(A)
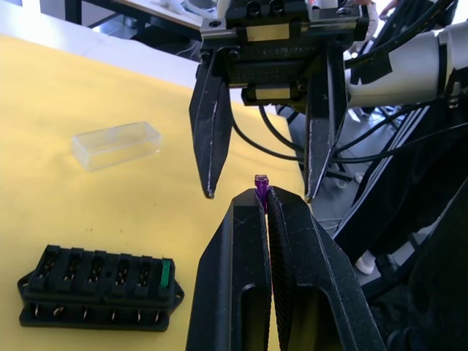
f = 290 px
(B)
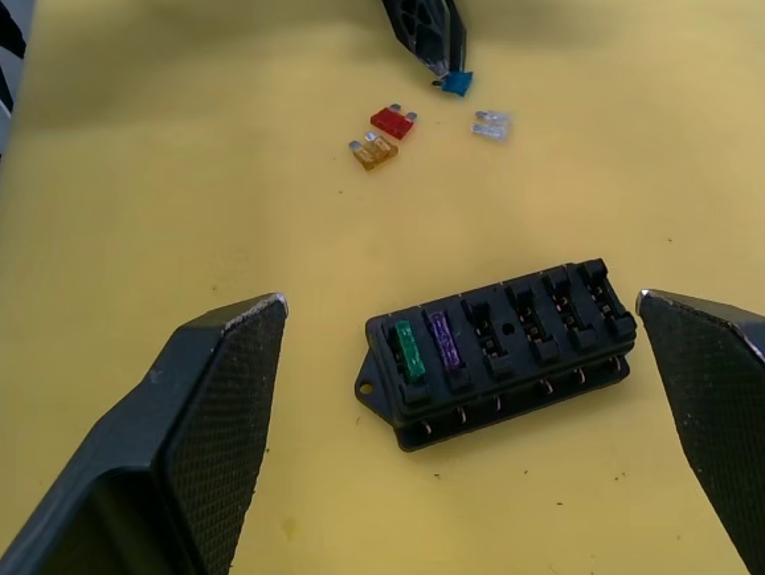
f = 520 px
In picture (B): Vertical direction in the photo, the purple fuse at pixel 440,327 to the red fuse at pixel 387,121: up.
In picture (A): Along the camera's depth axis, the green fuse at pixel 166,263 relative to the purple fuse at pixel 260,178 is farther.
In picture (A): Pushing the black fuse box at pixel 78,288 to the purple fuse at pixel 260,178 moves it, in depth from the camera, closer
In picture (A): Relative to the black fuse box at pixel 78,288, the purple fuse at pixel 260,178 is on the right in the image.
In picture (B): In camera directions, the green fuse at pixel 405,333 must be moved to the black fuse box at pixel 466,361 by 21 millimeters right, 10 millimeters down and 2 millimeters forward.
